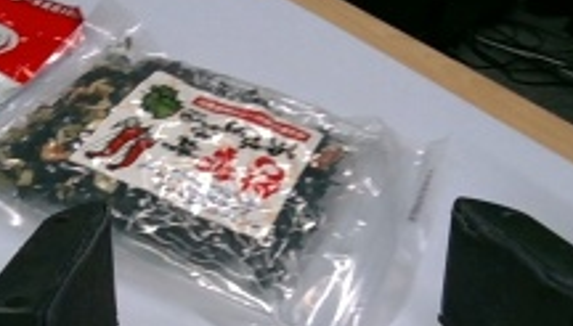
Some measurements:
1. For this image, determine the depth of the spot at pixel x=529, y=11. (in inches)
84.8 in
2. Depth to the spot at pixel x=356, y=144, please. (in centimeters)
36.6 cm
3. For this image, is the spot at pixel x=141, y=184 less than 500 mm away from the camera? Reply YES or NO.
YES
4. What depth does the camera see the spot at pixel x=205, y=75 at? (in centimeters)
40.2 cm
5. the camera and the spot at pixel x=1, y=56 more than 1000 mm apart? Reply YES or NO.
NO
